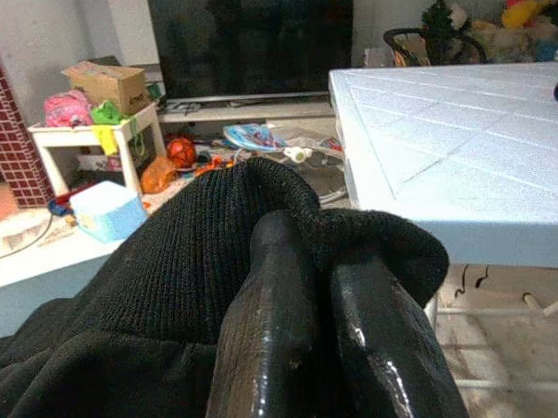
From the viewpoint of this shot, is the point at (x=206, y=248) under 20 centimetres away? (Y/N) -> Y
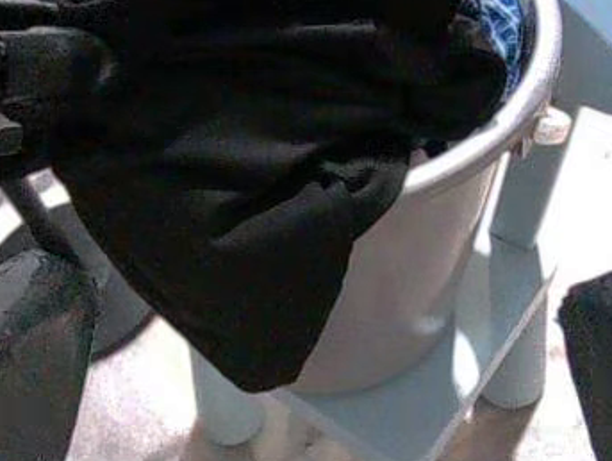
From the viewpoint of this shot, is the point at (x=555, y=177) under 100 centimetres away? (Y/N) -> Y
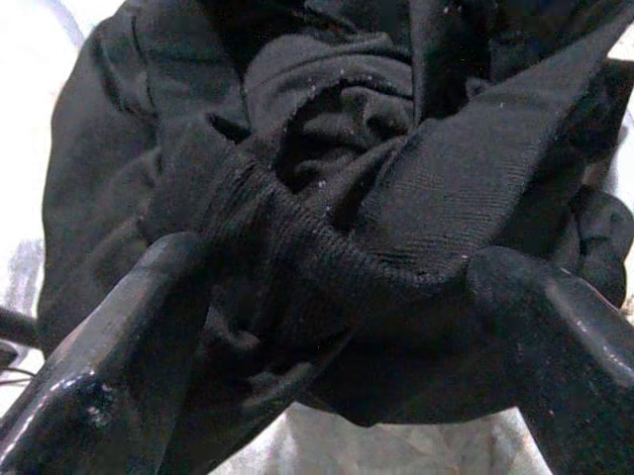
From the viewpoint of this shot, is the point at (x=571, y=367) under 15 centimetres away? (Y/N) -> Y
